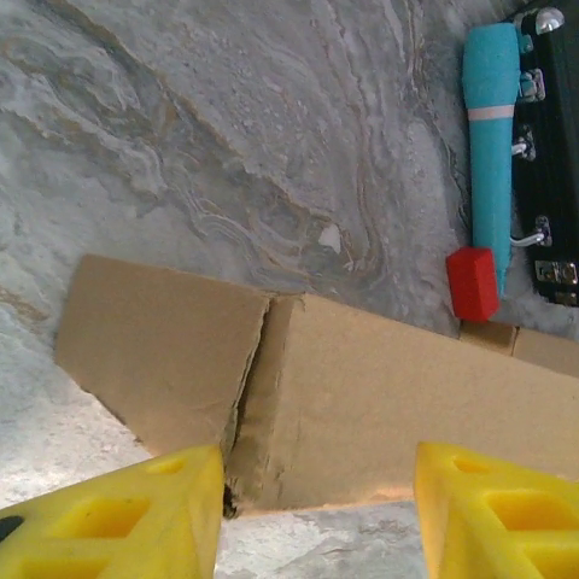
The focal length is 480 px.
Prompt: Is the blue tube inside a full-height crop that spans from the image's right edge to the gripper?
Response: Yes.

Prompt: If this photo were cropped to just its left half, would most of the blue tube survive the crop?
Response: No.

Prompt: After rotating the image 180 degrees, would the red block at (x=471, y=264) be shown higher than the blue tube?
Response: Yes.

